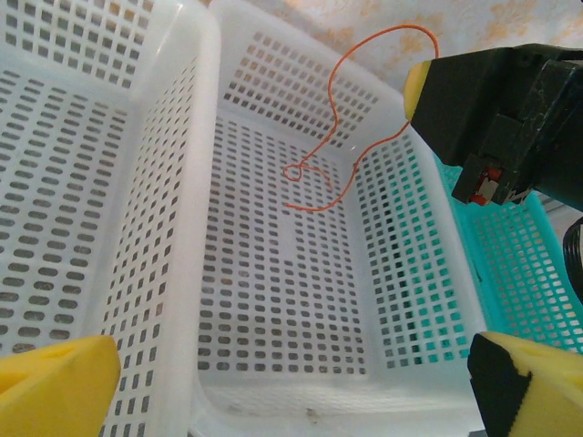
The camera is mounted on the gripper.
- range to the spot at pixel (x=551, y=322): 47.0 centimetres
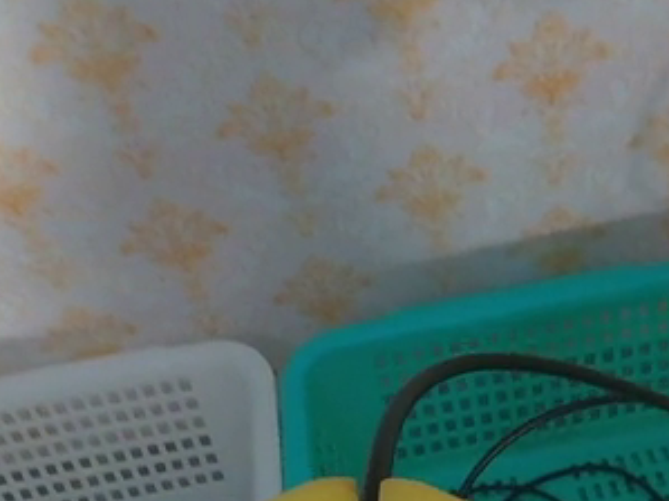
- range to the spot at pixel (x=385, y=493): 8.8 centimetres
